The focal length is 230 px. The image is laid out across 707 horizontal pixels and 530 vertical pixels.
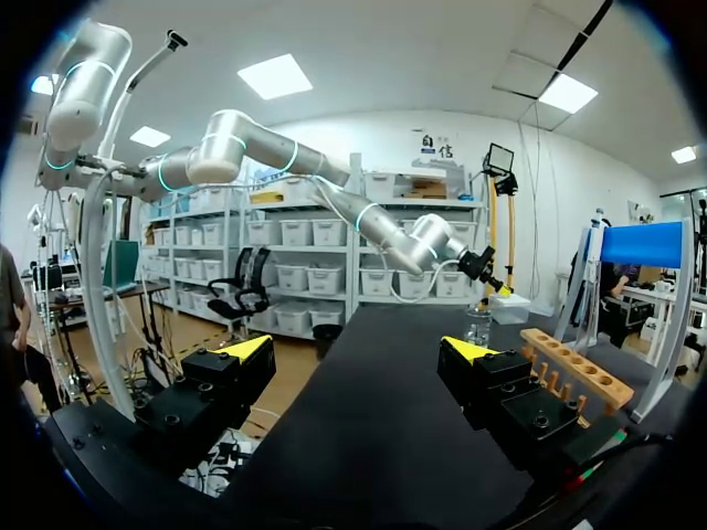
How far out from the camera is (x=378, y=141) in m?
2.41

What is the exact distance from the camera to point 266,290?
2.14 metres

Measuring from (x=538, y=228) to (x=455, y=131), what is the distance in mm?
1482

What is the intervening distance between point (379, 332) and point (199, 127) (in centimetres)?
360.4

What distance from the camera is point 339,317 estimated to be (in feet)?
6.86

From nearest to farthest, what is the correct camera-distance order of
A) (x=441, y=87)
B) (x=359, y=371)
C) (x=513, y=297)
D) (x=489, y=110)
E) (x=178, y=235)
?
(x=359, y=371) < (x=513, y=297) < (x=441, y=87) < (x=489, y=110) < (x=178, y=235)

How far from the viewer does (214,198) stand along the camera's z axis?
7.327 ft

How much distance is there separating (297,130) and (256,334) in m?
2.48

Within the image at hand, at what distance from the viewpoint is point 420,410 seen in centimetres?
25.4

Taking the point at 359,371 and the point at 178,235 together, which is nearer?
the point at 359,371

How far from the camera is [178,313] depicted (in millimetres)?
2541

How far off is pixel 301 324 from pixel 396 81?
257.7 cm

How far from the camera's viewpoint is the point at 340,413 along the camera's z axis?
251 millimetres

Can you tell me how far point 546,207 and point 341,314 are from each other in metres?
2.66

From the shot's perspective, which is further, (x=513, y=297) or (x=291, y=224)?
(x=291, y=224)

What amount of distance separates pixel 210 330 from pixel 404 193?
256.7cm

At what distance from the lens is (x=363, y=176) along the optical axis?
195.8 cm

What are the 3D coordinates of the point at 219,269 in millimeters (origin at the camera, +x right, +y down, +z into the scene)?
(-1536, 132, 2254)

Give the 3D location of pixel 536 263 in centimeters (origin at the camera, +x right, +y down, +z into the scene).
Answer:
(205.3, 6.2, 211.3)

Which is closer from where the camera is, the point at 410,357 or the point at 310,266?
the point at 410,357

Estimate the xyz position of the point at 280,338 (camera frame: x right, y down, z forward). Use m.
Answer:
(-0.805, 0.829, 2.209)

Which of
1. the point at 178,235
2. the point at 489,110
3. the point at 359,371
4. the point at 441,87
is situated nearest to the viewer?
the point at 359,371

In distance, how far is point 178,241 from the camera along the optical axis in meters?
2.44
